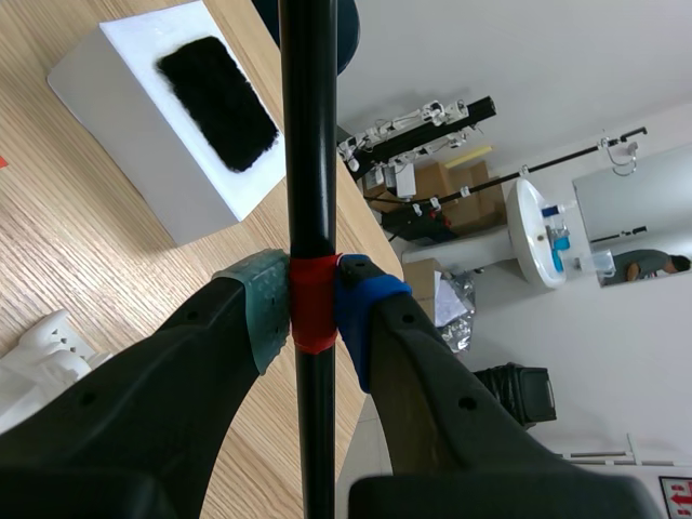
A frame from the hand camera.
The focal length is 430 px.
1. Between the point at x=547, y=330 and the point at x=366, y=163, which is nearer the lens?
point at x=366, y=163
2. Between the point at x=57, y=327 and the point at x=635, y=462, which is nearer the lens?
point at x=57, y=327
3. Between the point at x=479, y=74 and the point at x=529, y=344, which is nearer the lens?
point at x=479, y=74
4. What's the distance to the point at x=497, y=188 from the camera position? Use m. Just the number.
2.58
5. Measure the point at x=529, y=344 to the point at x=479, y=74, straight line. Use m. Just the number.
1.59
